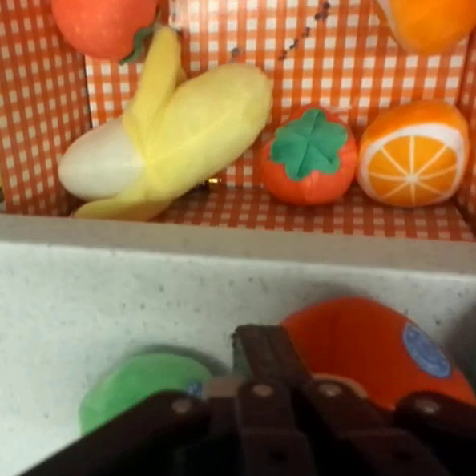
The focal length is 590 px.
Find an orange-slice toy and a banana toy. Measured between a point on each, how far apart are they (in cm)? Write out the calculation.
Orange-slice toy: at (413, 145), depth ~ 29.8 cm
Banana toy: at (189, 125), depth ~ 31.0 cm
Offset in the image plane ~ 11.4 cm
Depth offset = 31.0 - 29.8 = 1.2 cm
Straight-line distance = sqrt(offset in the image plane**2 + depth offset**2) = sqrt(11.4**2 + 1.2**2) = 11.5 cm
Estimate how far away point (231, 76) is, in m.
0.313
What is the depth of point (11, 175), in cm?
31.5
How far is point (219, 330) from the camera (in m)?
0.251
